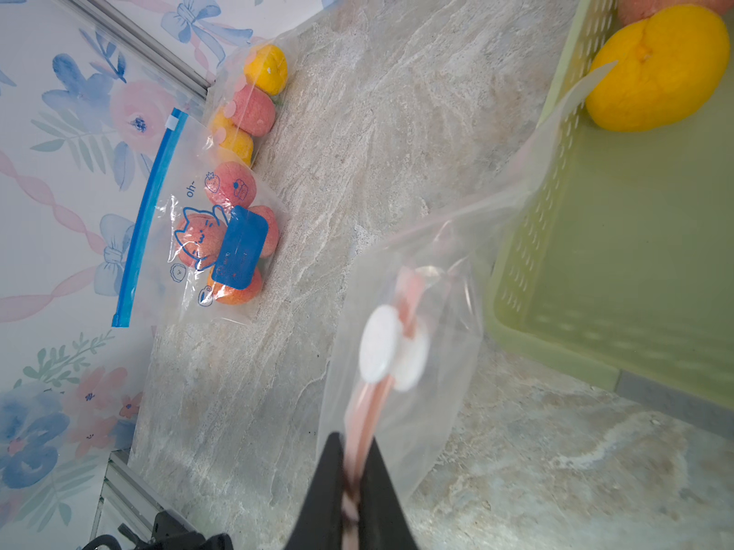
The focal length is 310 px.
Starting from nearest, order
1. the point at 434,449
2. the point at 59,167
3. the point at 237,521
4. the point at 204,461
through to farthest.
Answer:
the point at 434,449 < the point at 237,521 < the point at 204,461 < the point at 59,167

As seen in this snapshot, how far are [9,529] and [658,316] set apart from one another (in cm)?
85.7

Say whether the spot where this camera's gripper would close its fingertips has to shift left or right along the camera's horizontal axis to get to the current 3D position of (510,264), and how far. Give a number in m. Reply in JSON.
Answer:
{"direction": "right", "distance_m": 0.091}

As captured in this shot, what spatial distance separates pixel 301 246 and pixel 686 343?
355mm

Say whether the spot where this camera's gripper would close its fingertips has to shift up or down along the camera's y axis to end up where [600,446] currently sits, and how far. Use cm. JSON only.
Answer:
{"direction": "down", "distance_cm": 5.6}

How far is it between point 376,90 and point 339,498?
0.41m

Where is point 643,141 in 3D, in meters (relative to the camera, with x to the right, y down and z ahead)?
(0.201, -0.091, 0.234)

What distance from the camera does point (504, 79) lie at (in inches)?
11.91

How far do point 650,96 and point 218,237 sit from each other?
0.39 meters

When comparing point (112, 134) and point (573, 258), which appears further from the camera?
point (112, 134)

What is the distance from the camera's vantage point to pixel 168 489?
445 mm

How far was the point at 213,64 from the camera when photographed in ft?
2.10

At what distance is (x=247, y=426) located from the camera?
15.12 inches

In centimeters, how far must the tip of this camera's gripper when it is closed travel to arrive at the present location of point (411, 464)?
20.7

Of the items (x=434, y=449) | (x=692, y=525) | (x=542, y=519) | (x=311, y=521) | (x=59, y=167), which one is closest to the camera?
(x=311, y=521)

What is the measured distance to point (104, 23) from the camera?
53.7cm

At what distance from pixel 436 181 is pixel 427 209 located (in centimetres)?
2.8

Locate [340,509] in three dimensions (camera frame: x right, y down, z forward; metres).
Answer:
(-0.006, 0.049, 0.070)

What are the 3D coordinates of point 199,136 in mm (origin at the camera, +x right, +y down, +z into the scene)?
(-197, -151, 353)

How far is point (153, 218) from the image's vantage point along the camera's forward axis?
1.094ft

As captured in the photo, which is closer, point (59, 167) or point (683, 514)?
point (683, 514)

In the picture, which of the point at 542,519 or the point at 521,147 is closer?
the point at 542,519

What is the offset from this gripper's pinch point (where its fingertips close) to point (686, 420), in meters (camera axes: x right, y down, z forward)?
(0.141, 0.008, 0.044)

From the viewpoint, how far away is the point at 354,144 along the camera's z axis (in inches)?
15.24

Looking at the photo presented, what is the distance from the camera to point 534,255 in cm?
23.1

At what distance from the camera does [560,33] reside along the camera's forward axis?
0.935 feet

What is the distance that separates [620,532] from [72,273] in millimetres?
751
